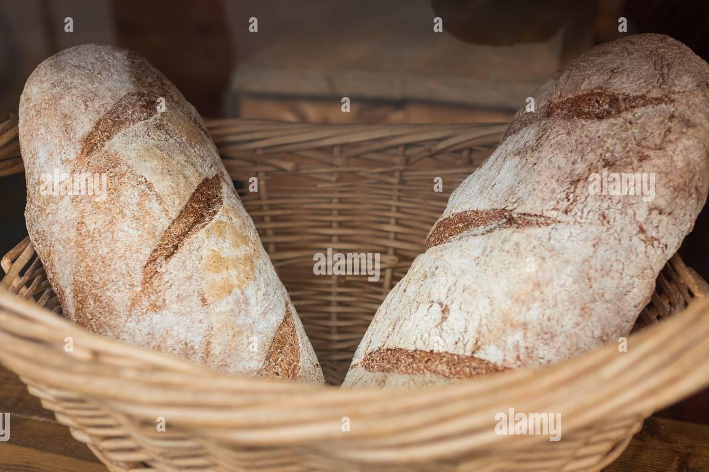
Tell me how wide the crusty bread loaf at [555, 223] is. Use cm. 13.2 cm
